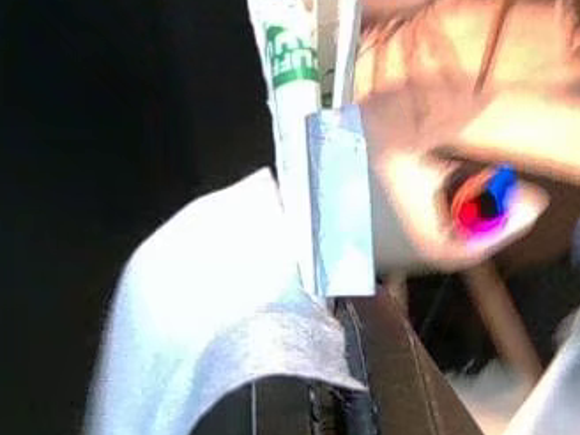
How far apart are point (312, 158) and point (308, 306) in real space, point to point?
(A) 5.5 centimeters
(B) 3.7 centimeters
(C) 8.3 centimeters
(D) 2.4 centimeters
=> (D) 2.4 centimeters
ok so point (329, 349) and the crumpled white wrapper near (312, 78), which one is further away from the camera in this shot
(A) the crumpled white wrapper near (312, 78)
(B) point (329, 349)
=> (A) the crumpled white wrapper near (312, 78)
please estimate depth for point (326, 147)
(A) 34.0 centimeters
(B) 19.0 centimeters
(C) 10.7 centimeters
(D) 60.6 centimeters
=> (C) 10.7 centimeters
Which has the larger distance to the camera, point (320, 9) or point (308, 306)?
(A) point (320, 9)
(B) point (308, 306)
=> (A) point (320, 9)
Please tell me the depth of point (312, 158) as seen from the camera.
(A) 10.6 centimeters
(B) 17.1 centimeters
=> (A) 10.6 centimeters
What's the camera depth reading for point (412, 343)?
(A) 40.4 centimeters
(B) 8.4 centimeters
(C) 18.4 centimeters
=> (B) 8.4 centimeters
Compute the norm of the vector from the crumpled white wrapper near (312, 78) to point (326, 147).
(A) 2.0 centimeters
(B) 3.7 centimeters
=> (A) 2.0 centimeters
How far does point (373, 340) lie from the point of view of this shot?
(A) 8.2 centimeters
(B) 14.0 centimeters
(C) 40.8 centimeters
(D) 23.9 centimeters
=> (A) 8.2 centimeters
